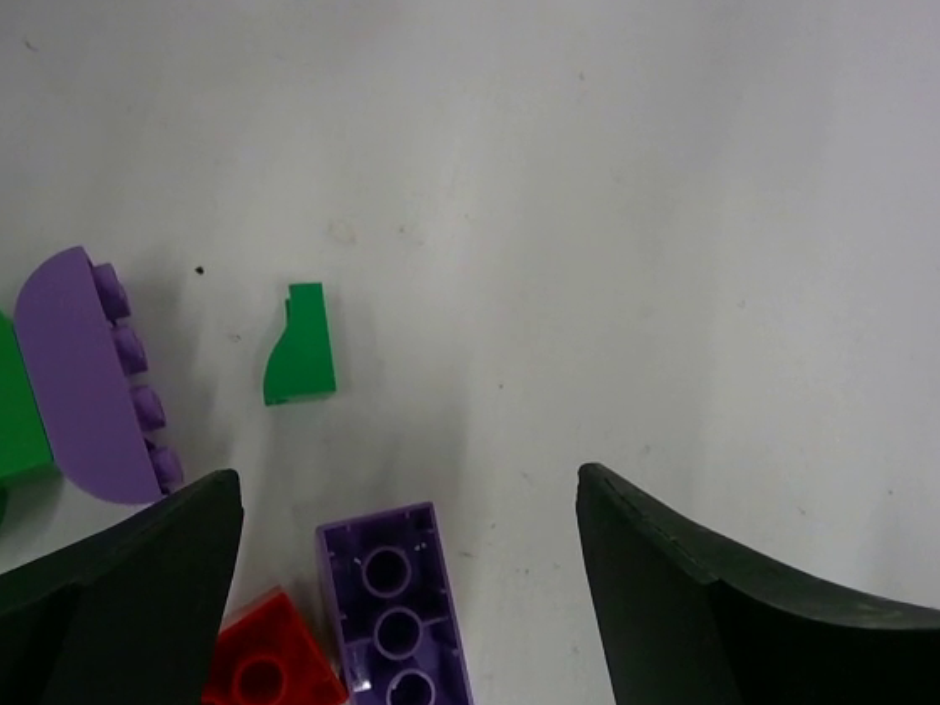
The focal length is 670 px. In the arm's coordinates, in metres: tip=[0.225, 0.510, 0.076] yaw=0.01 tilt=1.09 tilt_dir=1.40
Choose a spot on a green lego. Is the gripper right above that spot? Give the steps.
Green lego: pixel (301, 361)
Spot straight below the gripper: (361, 488)
Error right in the image ≈ -0.020 m
Error up in the image ≈ 0.033 m
Image right, in the arm's axes = (cos(yaw), sin(yaw)) = (cos(0.01), sin(0.01)) = (1.000, 0.010)
Image up, in the arm's axes = (-sin(yaw), cos(yaw)) = (-0.010, 1.000)
Move = error right × image right + error up × image up = -0.020 × (1.000, 0.010) + 0.033 × (-0.010, 1.000) = (-0.020, 0.033) m
Goal = tip + move = (0.225, 0.510) + (-0.020, 0.033) = (0.205, 0.543) m
Length of the move = √((-0.020)² + 0.033²) = 0.039 m
Lined up (within 0.02 m)? 0.039 ≥ 0.02, so no
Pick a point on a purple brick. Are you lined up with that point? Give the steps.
Purple brick: pixel (383, 559)
Spot straight below the gripper: (361, 488)
Error right in the image ≈ 0.003 m
Error up in the image ≈ -0.020 m
Image right, in the arm's axes = (cos(yaw), sin(yaw)) = (cos(0.01), sin(0.01)) = (1.000, 0.010)
Image up, in the arm's axes = (-sin(yaw), cos(yaw)) = (-0.010, 1.000)
Move = error right × image right + error up × image up = 0.003 × (1.000, 0.010) + (-0.020) × (-0.010, 1.000) = (0.003, -0.020) m
Goal = tip + move = (0.225, 0.510) + (0.003, -0.020) = (0.228, 0.490) m
Length of the move = √(0.003² + (-0.020)²) = 0.02022 m
Lined up (within 0.02 m)? 0.02022 ≥ 0.02, so no
